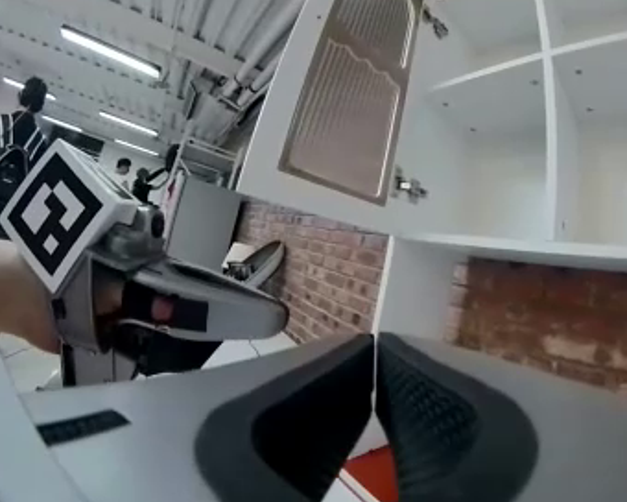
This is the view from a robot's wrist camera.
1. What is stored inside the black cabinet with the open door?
The cabinet is white, and its visible shelves look empty.
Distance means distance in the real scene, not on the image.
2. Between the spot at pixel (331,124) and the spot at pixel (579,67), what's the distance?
43.3 centimeters
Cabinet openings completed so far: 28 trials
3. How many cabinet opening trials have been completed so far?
So far, 28 trials have been completed.
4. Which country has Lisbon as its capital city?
Lisbon is the capital of Portugal.
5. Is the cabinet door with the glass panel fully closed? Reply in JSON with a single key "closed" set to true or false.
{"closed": false}
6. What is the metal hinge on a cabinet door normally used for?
It joins the door to the cabinet and lets it swing open and shut.
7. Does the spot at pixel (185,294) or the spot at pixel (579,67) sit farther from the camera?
the spot at pixel (579,67)
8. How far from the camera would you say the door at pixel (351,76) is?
41.9 centimeters
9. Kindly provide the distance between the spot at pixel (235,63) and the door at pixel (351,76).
284.1 centimeters
